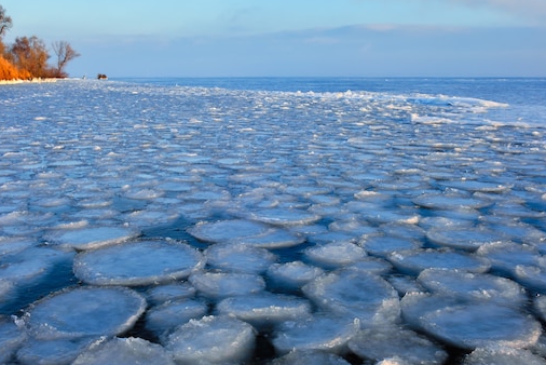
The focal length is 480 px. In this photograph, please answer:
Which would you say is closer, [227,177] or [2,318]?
[2,318]

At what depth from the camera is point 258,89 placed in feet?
107

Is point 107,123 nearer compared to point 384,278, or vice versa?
point 384,278

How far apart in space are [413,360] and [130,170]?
10.7ft

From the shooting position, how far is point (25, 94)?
53.5 ft

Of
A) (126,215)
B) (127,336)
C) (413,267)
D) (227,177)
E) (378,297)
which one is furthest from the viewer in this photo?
(227,177)

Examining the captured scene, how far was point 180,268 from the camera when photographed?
2.10 metres

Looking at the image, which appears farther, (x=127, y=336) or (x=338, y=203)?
(x=338, y=203)

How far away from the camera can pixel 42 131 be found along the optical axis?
6810 mm

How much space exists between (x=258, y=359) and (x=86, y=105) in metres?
12.3

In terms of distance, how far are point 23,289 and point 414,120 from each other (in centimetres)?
848

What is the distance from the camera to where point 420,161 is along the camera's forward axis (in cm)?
480

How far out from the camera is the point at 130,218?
110 inches

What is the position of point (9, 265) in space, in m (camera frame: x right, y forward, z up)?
(-1.17, 2.08, -0.37)

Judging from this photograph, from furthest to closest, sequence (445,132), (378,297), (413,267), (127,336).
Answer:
(445,132), (413,267), (378,297), (127,336)

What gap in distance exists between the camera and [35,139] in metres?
5.94

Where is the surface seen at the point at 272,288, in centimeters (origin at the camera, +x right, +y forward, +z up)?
(0, 193, -43)

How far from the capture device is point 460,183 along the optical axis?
3830mm

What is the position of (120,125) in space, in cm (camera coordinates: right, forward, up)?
(-249, 774, 93)

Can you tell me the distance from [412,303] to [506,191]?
214 centimetres

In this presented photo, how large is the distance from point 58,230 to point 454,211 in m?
2.35

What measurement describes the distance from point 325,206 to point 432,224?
2.19ft

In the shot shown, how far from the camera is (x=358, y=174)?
13.5 feet
